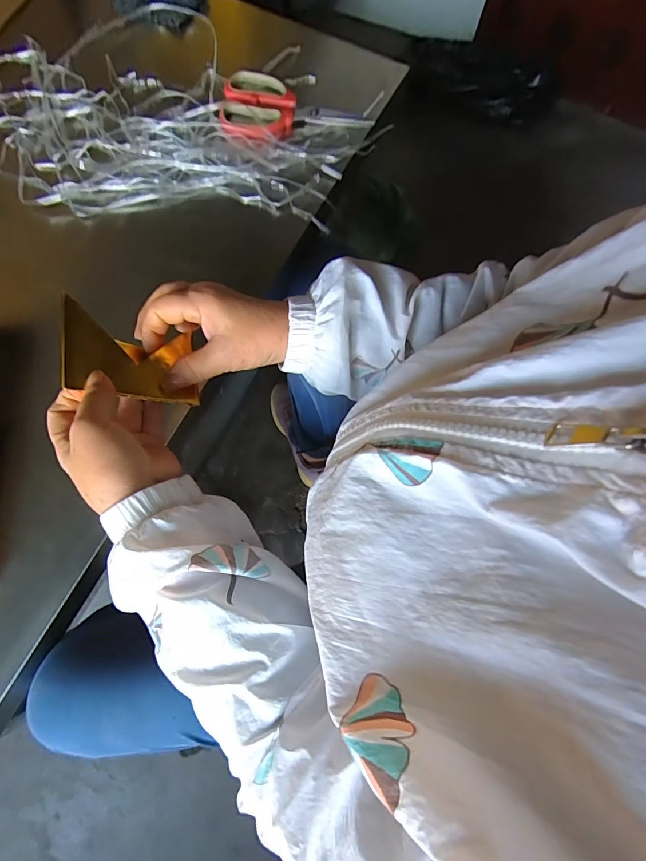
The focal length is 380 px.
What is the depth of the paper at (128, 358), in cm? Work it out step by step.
Endpoints: (62, 333), (191, 351)
Physical size ≈ 10.6 cm
Size in pixels = √((191 − 62)² + (351 − 333)²) = 130 px
Distance = focal length × physical size ÷ size in pixels = 380 × 10.6 ÷ 130 = 31.0 cm
